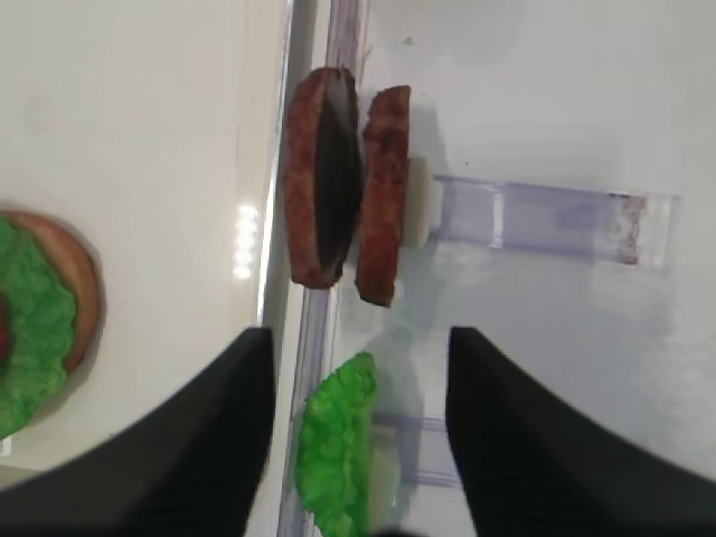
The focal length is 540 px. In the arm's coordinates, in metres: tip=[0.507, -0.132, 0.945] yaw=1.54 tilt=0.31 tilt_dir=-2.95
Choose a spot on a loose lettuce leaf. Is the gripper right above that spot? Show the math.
Loose lettuce leaf: pixel (337, 449)
Going straight down, the gripper lands at: (373, 302)
Error right in the picture ≈ -0.020 m
Error up in the picture ≈ -0.087 m
Picture right, in the arm's axes = (cos(yaw), sin(yaw)) = (cos(1.54), sin(1.54)) = (0.031, 1.000)
Picture up, in the arm's axes = (-sin(yaw), cos(yaw)) = (-1.000, 0.031)
Move = error right × picture right + error up × picture up = -0.020 × (0.031, 1.000) + (-0.087) × (-1.000, 0.031) = (0.086, -0.023) m
Goal = tip + move = (0.507, -0.132) + (0.086, -0.023) = (0.593, -0.155) m
Length of the move = √(0.086² + (-0.023)²) = 0.089 m
Lined up (within 0.02 m)? 0.089 ≥ 0.02, so no
